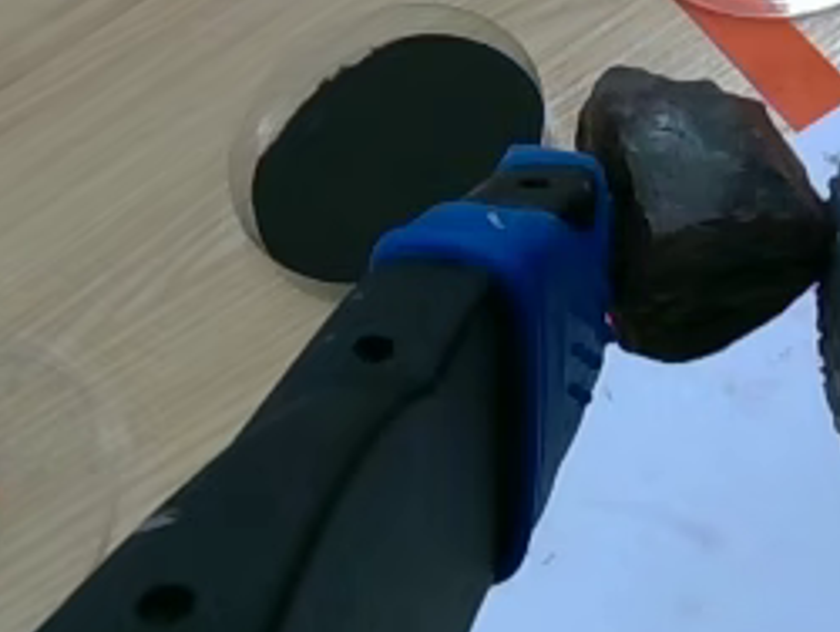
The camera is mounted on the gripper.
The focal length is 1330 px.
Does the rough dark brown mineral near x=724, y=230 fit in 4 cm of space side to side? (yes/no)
yes
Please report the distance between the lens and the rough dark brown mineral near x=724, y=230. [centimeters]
13.7
